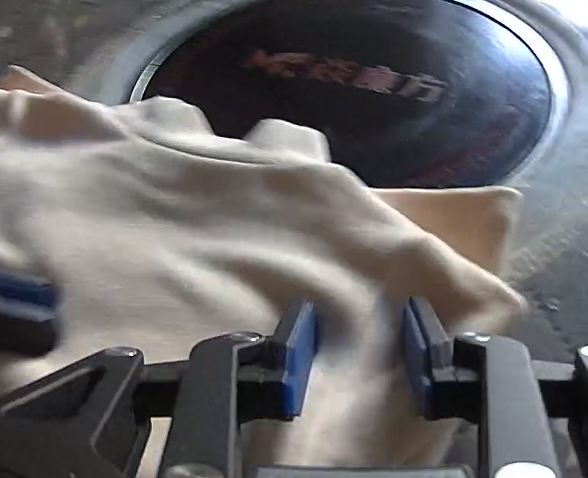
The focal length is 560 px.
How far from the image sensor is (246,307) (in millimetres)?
172

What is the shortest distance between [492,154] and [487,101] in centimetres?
4.2

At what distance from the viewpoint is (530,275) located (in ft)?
0.630

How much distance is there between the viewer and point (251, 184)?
8.37 inches

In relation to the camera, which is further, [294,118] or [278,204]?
[294,118]

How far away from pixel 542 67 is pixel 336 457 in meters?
0.248

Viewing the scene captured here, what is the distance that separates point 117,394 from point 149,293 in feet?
0.351

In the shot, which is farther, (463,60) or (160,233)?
(463,60)

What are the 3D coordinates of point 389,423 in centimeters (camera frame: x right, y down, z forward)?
(2.4, 4.9, 14.1)

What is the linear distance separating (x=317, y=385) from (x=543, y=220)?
11.9 centimetres

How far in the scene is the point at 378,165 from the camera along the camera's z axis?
9.63 inches

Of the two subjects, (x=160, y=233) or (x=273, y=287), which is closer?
(x=273, y=287)

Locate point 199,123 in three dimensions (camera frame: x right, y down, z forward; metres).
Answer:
(-0.044, -0.052, 0.253)

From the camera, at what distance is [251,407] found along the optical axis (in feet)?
0.317

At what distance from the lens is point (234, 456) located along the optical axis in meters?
0.065

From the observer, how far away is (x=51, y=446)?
0.206 ft

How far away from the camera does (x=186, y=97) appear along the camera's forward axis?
0.299m

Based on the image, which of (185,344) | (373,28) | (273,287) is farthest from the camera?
(373,28)

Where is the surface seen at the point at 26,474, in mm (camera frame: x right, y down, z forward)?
(-32, 28, 57)

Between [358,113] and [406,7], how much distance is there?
12.4cm

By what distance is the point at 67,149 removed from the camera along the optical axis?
243 mm

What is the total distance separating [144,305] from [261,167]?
0.234ft

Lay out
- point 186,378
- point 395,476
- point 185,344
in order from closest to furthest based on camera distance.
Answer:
point 395,476 < point 186,378 < point 185,344
